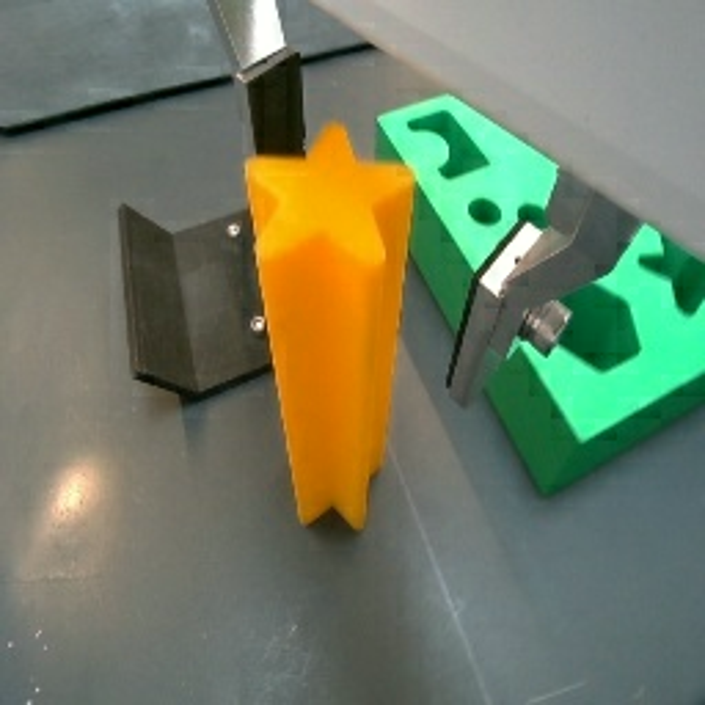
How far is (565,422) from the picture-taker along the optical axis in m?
0.21

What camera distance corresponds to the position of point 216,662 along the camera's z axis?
204mm

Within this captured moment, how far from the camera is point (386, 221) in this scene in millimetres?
134

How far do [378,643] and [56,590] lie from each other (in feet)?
0.55

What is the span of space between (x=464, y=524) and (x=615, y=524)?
0.276 feet

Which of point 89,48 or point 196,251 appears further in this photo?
point 89,48

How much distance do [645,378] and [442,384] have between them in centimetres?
10.9

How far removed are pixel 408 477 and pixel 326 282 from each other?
14.3 centimetres

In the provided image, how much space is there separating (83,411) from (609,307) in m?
0.32

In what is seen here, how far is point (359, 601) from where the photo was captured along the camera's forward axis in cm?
21.7

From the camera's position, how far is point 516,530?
0.23 m

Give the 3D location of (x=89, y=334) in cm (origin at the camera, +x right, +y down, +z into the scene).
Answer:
(-17.7, -0.9, 29.6)

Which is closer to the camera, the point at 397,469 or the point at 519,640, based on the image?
the point at 519,640

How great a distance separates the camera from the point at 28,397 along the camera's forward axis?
0.895 feet

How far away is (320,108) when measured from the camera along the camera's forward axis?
1.402ft

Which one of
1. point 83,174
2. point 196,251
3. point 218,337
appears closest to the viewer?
point 218,337

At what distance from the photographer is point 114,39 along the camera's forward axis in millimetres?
419

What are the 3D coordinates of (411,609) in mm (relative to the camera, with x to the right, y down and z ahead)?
(34, 97, 215)

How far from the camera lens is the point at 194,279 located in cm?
31.0

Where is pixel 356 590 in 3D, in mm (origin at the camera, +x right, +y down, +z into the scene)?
(6, 92, 220)

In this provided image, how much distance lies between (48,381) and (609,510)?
1.144 feet

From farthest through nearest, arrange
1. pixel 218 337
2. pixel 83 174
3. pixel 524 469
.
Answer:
pixel 83 174 → pixel 218 337 → pixel 524 469

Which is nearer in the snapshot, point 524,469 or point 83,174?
point 524,469
